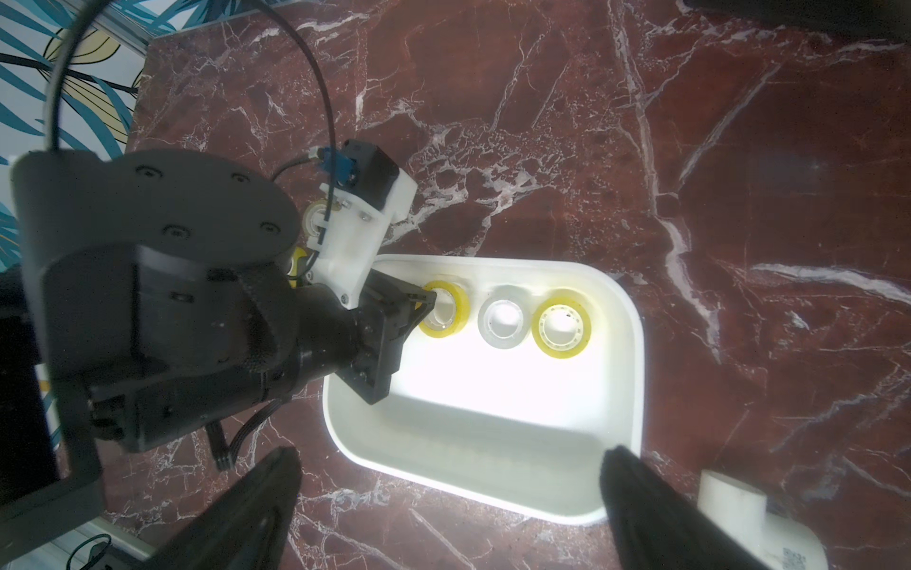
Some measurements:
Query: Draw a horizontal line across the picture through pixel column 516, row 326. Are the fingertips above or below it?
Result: The fingertips appear below pixel column 516, row 326 in the picture.
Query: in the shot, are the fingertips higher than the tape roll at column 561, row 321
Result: No.
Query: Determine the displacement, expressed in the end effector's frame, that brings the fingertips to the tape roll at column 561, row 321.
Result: Shift 99 mm right, 69 mm down and 176 mm forward.
